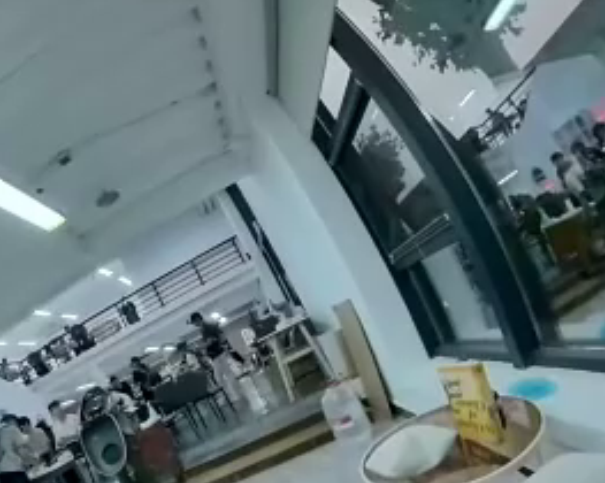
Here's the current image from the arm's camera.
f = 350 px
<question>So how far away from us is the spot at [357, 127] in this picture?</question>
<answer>Approx. 2172 millimetres.</answer>
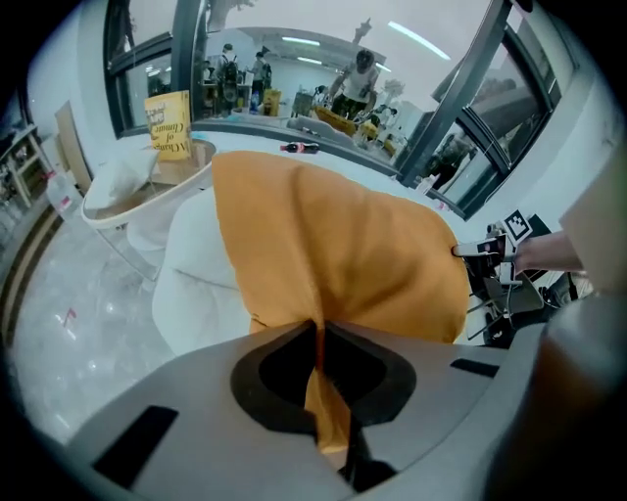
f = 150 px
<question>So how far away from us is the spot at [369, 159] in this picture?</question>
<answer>Approx. 875 millimetres.</answer>
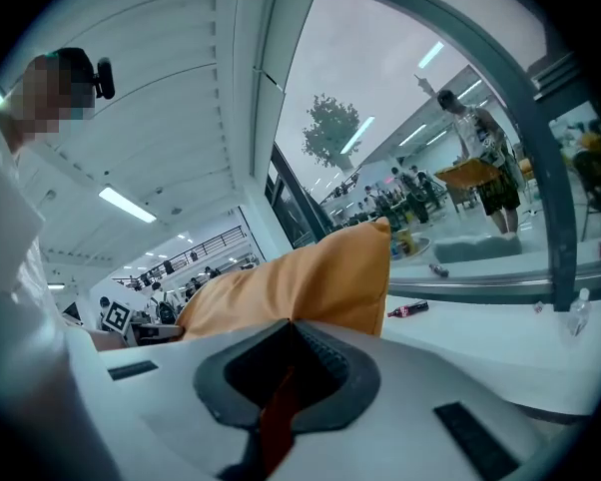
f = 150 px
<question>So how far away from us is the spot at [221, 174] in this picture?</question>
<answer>Approx. 2438 millimetres.</answer>
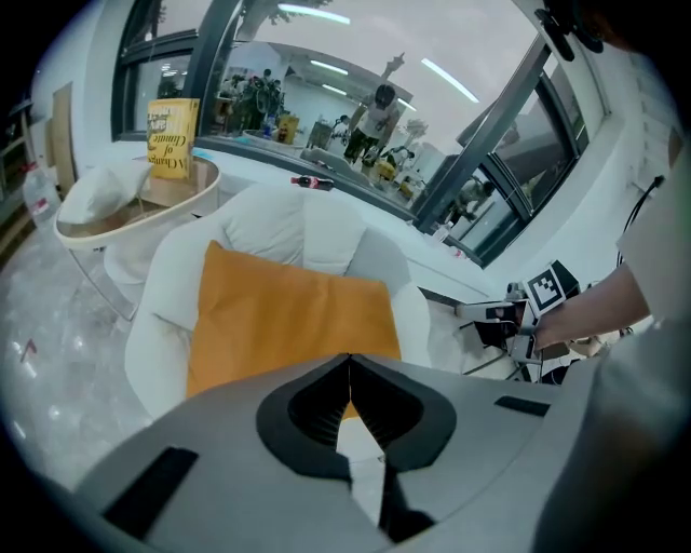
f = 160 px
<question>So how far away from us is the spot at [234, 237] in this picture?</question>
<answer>Approx. 354 millimetres.</answer>
